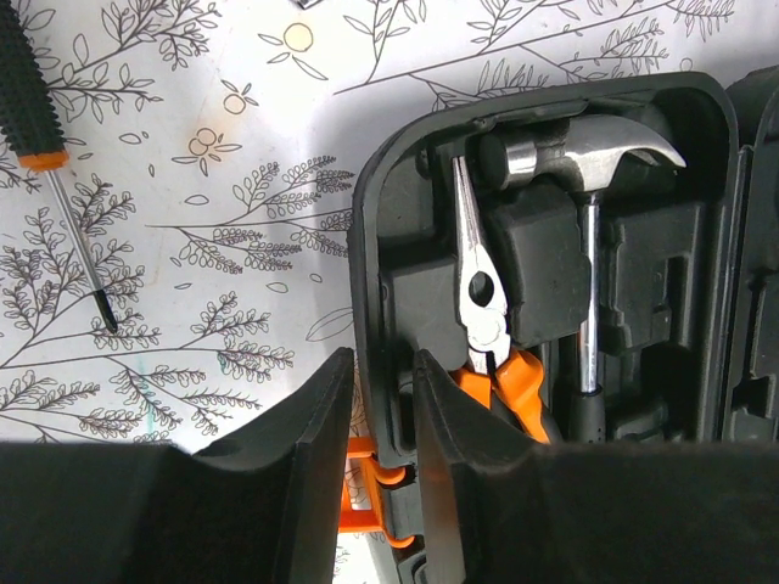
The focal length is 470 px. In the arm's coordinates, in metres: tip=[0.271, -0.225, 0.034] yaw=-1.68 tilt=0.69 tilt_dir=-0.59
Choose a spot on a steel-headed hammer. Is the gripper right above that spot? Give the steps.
Steel-headed hammer: at (584, 152)
Going straight down, the gripper lands at: (380, 357)
Error right in the image ≈ 0.071 m
Error up in the image ≈ 0.062 m
Image right, in the arm's axes = (cos(yaw), sin(yaw)) = (cos(-1.68), sin(-1.68)) = (-0.109, -0.994)
Image up, in the arm's axes = (-sin(yaw), cos(yaw)) = (0.994, -0.109)
Move = error right · image right + error up · image up = 0.071 · (-0.109, -0.994) + 0.062 · (0.994, -0.109) = (0.054, -0.077) m
Goal = tip + move = (0.271, -0.225) + (0.054, -0.077) = (0.325, -0.302) m
Length of the move = √(0.054² + (-0.077)²) = 0.094 m
Lined up (within 0.02 m)? 0.094 ≥ 0.02, so no
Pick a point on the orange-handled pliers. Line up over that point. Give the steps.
Orange-handled pliers: at (488, 304)
Going straight down, the gripper lands at: (380, 357)
Error right in the image ≈ 0.039 m
Error up in the image ≈ 0.012 m
Image right, in the arm's axes = (cos(yaw), sin(yaw)) = (cos(-1.68), sin(-1.68)) = (-0.109, -0.994)
Image up, in the arm's axes = (-sin(yaw), cos(yaw)) = (0.994, -0.109)
Move = error right · image right + error up · image up = 0.039 · (-0.109, -0.994) + 0.012 · (0.994, -0.109) = (0.008, -0.040) m
Goal = tip + move = (0.271, -0.225) + (0.008, -0.040) = (0.279, -0.265) m
Length of the move = √(0.008² + (-0.040)²) = 0.041 m
Lined up before the move (within 0.02 m)? 0.041 ≥ 0.02, so no
